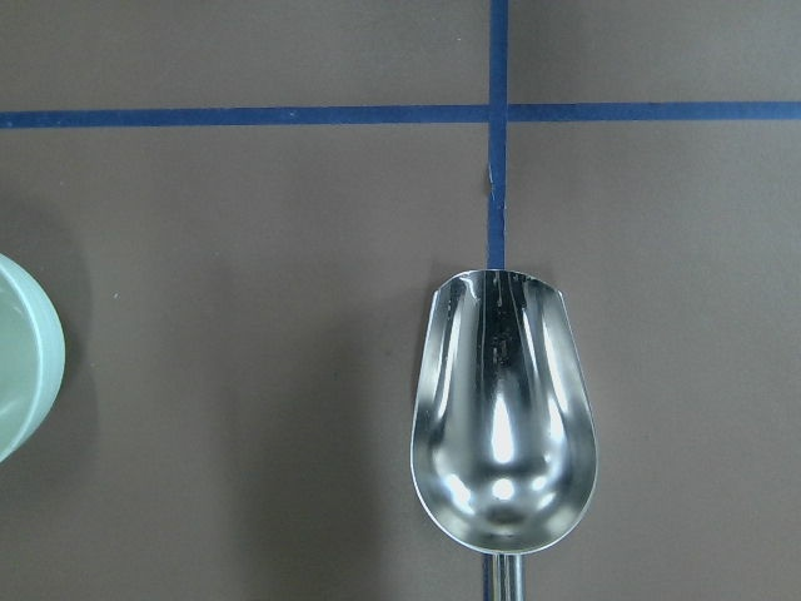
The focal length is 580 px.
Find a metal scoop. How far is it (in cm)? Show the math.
Pixel: (505, 457)
Edges: (412, 435), (593, 435)
Span in the image = 593 − 412 = 181 px
Actual span ≈ 9.9 cm
Distance from the camera = focal length × actual span ÷ span in the image = 580 × 9.9 ÷ 181 = 31.7 cm
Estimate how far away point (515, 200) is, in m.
0.33
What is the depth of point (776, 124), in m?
0.33
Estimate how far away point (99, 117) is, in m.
0.34
